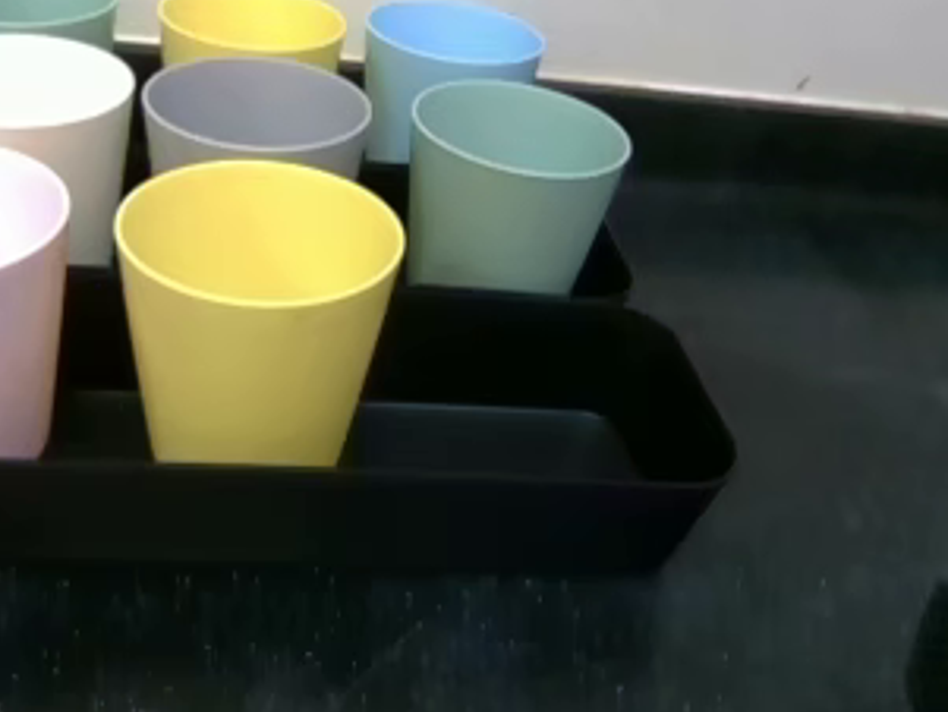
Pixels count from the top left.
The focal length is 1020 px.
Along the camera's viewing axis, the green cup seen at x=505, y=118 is 39.8 cm out.
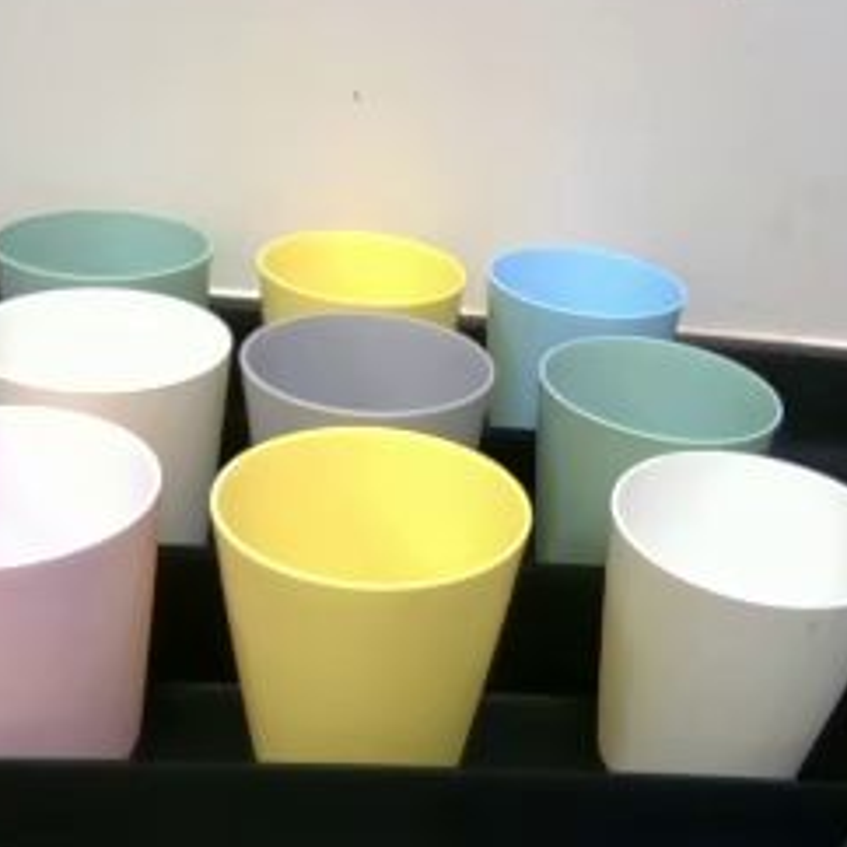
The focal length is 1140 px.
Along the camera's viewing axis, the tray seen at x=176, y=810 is 27.0 cm out.
